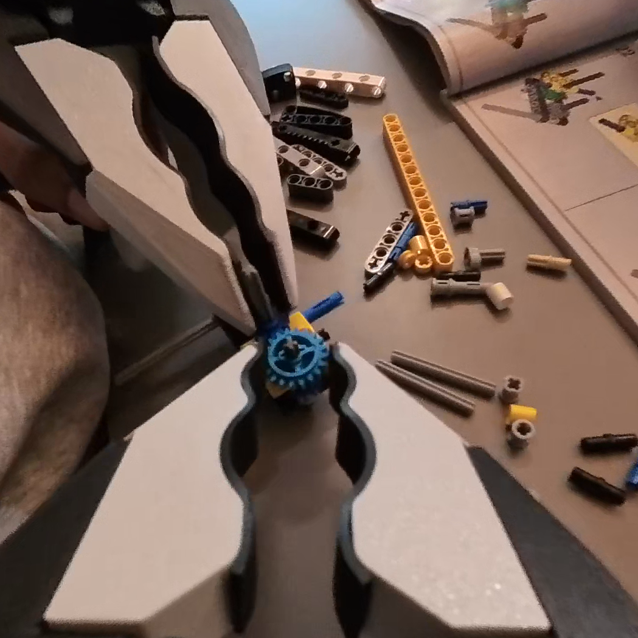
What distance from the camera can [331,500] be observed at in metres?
0.162

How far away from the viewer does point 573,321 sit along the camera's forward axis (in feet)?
0.639

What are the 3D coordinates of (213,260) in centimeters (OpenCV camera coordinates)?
(-3.2, -1.6, 14.9)

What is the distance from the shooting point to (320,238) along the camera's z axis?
22.8 centimetres

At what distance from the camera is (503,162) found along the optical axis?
0.801 feet

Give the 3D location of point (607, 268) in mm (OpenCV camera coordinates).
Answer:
(113, -17, 203)

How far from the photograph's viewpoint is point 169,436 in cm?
9.2

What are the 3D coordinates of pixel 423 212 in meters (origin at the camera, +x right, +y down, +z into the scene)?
(0.045, -0.044, 0.227)

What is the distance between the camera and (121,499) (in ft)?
0.250

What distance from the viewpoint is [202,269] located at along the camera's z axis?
15.0cm

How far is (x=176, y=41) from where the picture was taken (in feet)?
0.564

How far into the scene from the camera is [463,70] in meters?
0.270
